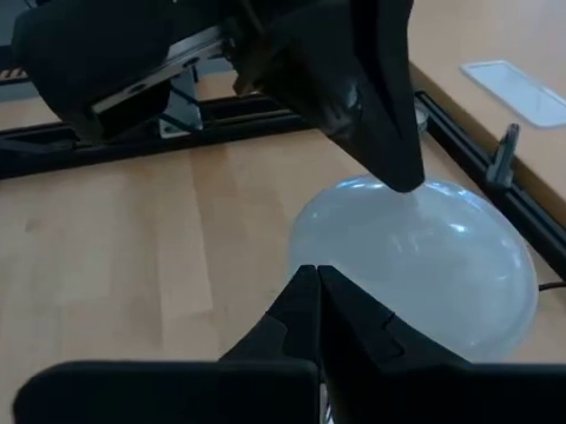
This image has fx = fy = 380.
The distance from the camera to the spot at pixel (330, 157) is 46.6 centimeters.
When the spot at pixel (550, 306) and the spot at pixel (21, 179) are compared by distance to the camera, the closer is the spot at pixel (550, 306).
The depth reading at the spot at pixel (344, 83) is 14.8 centimeters.
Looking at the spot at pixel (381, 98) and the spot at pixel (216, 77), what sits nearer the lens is the spot at pixel (381, 98).
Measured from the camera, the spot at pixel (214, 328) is 30.9 centimeters away.
